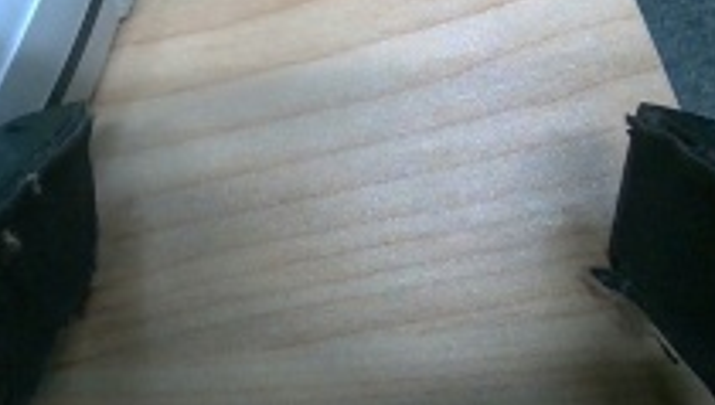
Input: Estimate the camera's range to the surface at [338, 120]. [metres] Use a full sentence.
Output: From where the picture was taken, the surface at [338, 120] is about 0.113 metres away.
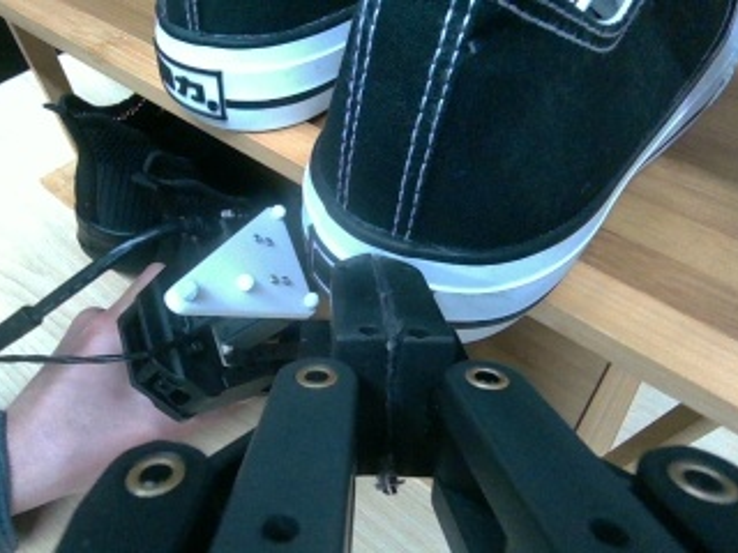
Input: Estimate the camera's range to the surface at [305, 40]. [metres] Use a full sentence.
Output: From where the picture was taken, the surface at [305, 40] is about 0.156 metres away.
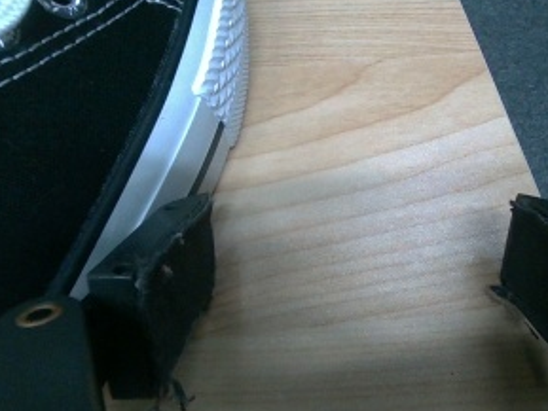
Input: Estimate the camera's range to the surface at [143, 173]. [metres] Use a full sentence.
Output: From where the picture was taken, the surface at [143, 173] is about 0.084 metres away.
